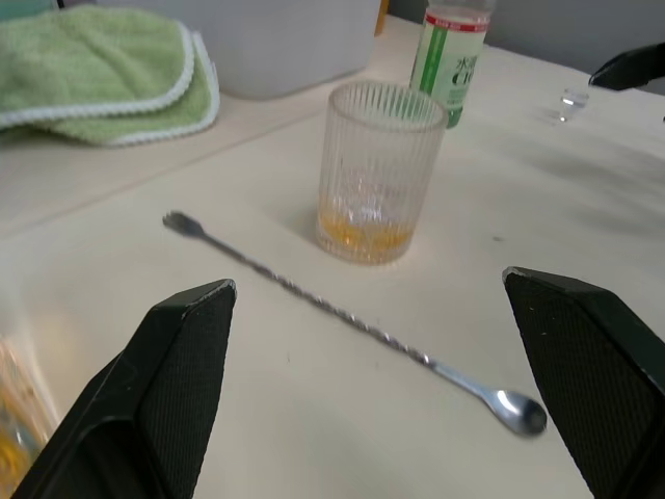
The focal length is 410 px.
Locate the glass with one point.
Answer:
[380,172]

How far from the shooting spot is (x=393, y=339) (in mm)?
228

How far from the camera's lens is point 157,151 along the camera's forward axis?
0.364 m

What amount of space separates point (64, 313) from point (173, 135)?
7.82 inches

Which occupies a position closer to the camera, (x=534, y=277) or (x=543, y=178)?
(x=534, y=277)

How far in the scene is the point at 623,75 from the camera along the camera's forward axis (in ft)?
1.009

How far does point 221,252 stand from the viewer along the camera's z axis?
27.0 cm

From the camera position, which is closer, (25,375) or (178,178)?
(25,375)

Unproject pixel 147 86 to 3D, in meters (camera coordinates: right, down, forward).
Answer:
(-0.162, -0.139, 0.357)

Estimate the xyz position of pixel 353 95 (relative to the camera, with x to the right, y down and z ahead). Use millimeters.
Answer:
(13, -91, 248)

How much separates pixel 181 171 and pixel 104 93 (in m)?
0.092

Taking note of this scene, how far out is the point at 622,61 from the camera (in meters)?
0.304

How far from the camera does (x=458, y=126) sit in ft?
1.507

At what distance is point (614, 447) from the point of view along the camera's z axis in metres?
0.065

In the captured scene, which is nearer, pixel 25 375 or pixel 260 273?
pixel 25 375

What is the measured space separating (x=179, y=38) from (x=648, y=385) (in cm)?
43.5

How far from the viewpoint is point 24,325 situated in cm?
21.6

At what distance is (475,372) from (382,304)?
0.211ft
